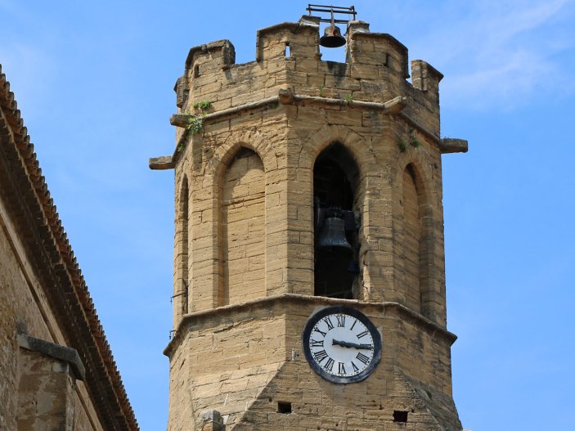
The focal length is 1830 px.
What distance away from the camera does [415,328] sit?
79.2ft

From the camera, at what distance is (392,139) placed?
24896mm

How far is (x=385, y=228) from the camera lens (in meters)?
24.3

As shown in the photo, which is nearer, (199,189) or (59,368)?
(59,368)

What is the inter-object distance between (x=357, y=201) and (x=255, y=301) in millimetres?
2146

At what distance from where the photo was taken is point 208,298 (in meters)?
24.3

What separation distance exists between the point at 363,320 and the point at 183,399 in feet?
8.85

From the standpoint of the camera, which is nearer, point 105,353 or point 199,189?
point 105,353

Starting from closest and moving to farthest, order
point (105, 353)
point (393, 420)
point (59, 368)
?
1. point (59, 368)
2. point (105, 353)
3. point (393, 420)

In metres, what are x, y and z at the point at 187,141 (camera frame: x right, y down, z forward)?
(-1.39, -1.03, 25.64)

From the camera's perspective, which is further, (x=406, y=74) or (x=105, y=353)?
(x=406, y=74)

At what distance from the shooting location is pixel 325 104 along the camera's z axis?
24.8 metres

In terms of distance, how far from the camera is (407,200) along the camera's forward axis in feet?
82.8

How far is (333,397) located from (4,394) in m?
8.35

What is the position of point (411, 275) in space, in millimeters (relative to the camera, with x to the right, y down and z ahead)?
(1660, 803, 24605)

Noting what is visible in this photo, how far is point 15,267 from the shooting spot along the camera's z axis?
16154 millimetres

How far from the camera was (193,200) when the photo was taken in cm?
2519

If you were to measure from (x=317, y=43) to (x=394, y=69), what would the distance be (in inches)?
44.5

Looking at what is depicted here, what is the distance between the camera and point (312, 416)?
2306 cm

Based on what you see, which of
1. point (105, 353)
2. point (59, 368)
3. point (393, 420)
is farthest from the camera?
point (393, 420)

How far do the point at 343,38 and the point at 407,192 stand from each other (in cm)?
241

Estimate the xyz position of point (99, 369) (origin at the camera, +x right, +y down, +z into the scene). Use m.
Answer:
(-2.00, 1.63, 19.43)

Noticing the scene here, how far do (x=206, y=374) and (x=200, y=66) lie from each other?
4570mm
